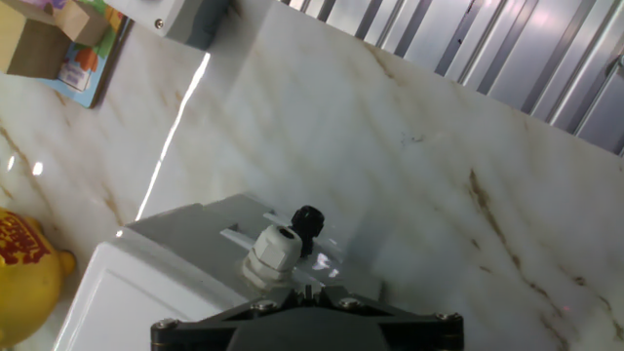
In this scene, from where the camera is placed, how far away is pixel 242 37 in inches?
16.87

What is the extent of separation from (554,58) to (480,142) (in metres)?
0.09

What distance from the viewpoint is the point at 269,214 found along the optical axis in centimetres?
40.7

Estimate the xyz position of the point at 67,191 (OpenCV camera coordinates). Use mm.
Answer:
(-275, 22, 493)

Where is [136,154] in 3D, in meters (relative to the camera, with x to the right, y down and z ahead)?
(-0.188, -0.018, 0.468)

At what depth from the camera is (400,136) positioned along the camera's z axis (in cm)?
40.2

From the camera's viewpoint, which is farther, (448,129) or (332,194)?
(332,194)

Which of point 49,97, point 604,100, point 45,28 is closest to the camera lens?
point 604,100

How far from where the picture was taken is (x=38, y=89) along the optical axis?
1.602 ft

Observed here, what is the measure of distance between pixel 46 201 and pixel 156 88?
0.19 meters

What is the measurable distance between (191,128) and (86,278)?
0.22 metres

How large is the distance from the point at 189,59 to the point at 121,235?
233 millimetres

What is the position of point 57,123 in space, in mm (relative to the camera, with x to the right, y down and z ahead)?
(-284, -53, 487)

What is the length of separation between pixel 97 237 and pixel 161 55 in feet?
0.70

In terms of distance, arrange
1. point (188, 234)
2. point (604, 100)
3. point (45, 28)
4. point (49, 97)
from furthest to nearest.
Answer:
point (49, 97) > point (45, 28) > point (604, 100) > point (188, 234)

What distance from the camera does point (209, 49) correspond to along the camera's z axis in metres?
0.44

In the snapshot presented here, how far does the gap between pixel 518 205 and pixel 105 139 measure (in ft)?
1.36

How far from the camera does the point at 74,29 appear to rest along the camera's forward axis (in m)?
0.42

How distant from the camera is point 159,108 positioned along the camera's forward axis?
457 mm

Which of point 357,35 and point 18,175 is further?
point 18,175

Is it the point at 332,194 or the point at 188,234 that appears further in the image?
the point at 332,194

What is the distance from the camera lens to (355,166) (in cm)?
41.4

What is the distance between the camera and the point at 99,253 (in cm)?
25.5
